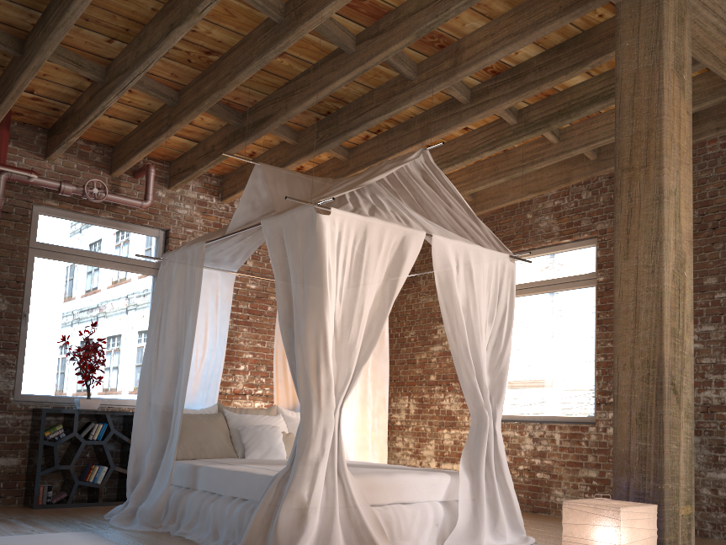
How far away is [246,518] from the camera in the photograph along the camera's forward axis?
4.47m

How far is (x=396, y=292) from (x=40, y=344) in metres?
3.81

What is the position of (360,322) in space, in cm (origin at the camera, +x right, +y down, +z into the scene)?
(-1, 30, 451)

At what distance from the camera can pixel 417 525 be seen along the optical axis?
471cm

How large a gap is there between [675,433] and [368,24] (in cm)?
339

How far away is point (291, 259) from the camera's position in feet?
15.1

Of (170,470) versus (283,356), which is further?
(283,356)

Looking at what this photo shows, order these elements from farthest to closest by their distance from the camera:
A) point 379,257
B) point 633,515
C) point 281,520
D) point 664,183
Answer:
1. point 379,257
2. point 281,520
3. point 664,183
4. point 633,515

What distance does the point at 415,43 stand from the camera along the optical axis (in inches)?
216

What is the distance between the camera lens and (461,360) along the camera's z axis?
16.7ft

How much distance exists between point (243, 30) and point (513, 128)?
2429 mm

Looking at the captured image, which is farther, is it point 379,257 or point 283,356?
point 283,356

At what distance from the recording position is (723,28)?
4272 mm

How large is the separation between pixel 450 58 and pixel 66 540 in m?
4.17

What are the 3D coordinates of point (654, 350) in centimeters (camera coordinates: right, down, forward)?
(142, 38, 354)

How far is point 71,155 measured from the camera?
7150 mm

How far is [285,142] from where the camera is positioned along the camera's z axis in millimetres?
7151

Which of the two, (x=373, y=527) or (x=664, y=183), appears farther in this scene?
(x=373, y=527)

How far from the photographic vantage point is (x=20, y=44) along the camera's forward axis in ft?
18.2

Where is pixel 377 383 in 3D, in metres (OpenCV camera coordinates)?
(0.13, 1.00, 6.60)

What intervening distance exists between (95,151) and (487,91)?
378 centimetres

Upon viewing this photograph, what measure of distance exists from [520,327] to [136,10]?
4.67 m

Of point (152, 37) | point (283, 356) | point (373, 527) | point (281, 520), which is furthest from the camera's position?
point (283, 356)
